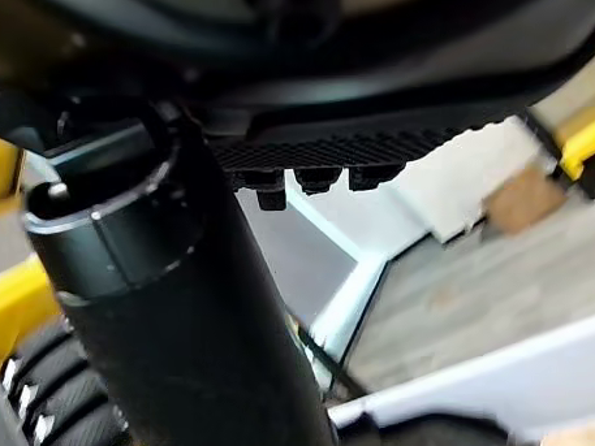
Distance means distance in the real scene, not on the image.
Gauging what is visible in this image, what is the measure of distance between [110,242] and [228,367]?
0.103ft

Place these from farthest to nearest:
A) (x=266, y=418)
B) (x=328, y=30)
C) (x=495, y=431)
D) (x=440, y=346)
(x=440, y=346) > (x=495, y=431) > (x=266, y=418) > (x=328, y=30)

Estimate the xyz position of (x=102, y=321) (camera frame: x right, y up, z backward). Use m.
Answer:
(-0.033, -0.017, -0.064)

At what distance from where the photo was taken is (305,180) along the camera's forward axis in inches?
4.65

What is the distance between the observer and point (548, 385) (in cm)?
33.7

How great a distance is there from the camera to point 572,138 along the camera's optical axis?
154.5 cm

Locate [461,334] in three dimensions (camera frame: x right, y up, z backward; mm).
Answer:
(550, -378, -1318)

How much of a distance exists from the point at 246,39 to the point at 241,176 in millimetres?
62

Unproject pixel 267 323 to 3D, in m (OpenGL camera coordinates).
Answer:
(-0.006, -0.020, -0.076)

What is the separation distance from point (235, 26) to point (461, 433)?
41.6cm

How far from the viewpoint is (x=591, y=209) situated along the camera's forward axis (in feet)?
4.56

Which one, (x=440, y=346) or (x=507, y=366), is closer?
(x=507, y=366)

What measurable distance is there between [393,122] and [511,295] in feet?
4.68

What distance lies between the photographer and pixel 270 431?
0.257 feet

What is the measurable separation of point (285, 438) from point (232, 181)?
70 mm

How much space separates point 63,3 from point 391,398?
459 mm

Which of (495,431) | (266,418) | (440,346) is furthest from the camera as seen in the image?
(440,346)

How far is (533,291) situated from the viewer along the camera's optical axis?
1.23 m

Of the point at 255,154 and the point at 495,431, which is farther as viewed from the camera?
the point at 495,431

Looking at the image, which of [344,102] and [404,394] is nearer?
[344,102]

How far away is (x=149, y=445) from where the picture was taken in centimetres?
7.9

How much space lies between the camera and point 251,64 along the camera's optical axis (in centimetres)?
5.8

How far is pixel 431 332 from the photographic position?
1.48m
